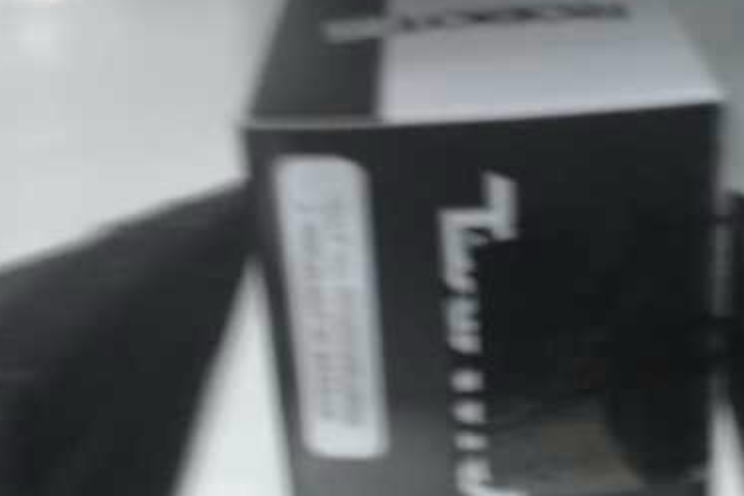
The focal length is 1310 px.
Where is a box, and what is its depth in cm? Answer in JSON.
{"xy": [483, 151], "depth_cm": 12.7}
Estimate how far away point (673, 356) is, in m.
0.14
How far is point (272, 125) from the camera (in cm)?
12.8
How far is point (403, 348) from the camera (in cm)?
13.6
